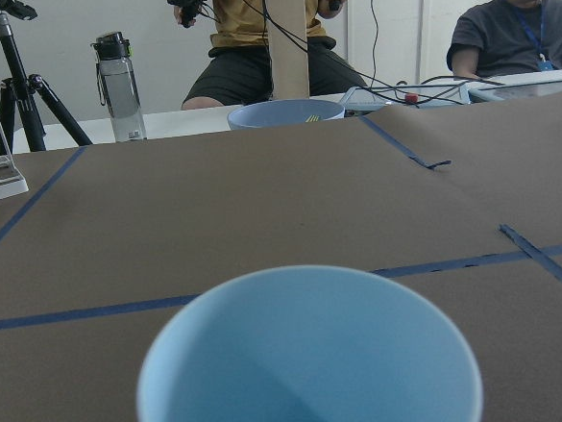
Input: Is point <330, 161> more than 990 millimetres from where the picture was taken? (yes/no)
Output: No.
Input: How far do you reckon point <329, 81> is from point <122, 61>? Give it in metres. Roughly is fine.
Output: 0.73 metres.
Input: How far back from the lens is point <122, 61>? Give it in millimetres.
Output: 909 millimetres.
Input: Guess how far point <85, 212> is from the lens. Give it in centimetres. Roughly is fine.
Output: 42 centimetres.
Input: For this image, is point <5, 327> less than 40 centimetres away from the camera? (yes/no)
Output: Yes.
